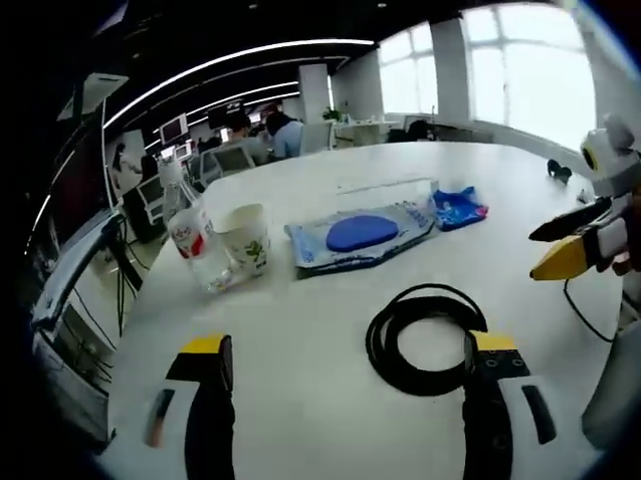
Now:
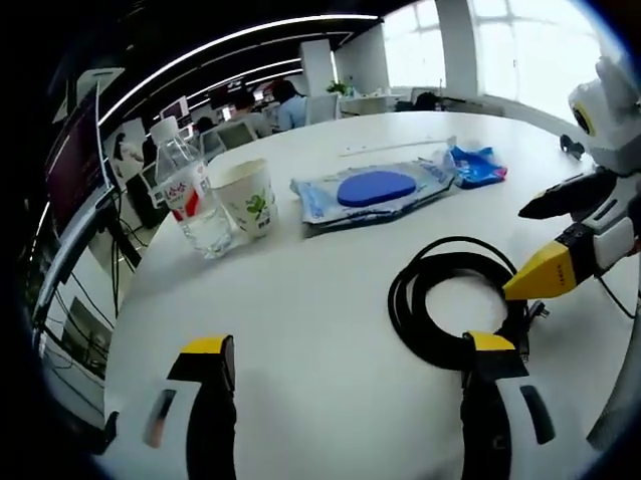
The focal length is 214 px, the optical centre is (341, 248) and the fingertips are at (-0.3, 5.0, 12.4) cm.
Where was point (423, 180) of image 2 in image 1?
[405, 224]
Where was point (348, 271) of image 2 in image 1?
[333, 312]
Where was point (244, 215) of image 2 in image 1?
[243, 256]
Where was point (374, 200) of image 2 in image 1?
[359, 245]
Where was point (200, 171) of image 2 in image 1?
[203, 216]
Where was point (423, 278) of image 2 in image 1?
[397, 319]
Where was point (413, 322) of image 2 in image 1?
[387, 358]
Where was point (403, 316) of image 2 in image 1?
[378, 352]
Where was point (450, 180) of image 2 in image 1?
[431, 224]
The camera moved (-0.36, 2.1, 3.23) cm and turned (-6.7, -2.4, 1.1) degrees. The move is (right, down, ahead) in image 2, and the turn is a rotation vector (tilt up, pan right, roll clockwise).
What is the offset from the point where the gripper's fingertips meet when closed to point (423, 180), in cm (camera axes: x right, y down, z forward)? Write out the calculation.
Same point in image 1: (405, 224)
Lens distortion: too large to triangulate
Depth by eye ≈ 27.6 cm
Right of the camera ≈ 11.6 cm
Down from the camera ≈ -9.6 cm
Offset = (right, down, depth) - fingertips = (11.6, -9.6, 27.6) - (-0.3, 5.0, 12.4) = (11.9, -14.6, 15.2) cm
Between the fingers? no
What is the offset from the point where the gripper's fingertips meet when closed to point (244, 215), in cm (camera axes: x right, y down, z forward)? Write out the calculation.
Same point in image 1: (243, 256)
Lens distortion: too large to triangulate
Depth by eye ≈ 21.6 cm
Right of the camera ≈ -10.7 cm
Down from the camera ≈ -3.6 cm
Offset = (right, down, depth) - fingertips = (-10.7, -3.6, 21.6) - (-0.3, 5.0, 12.4) = (-10.4, -8.6, 9.2) cm
Between the fingers? no
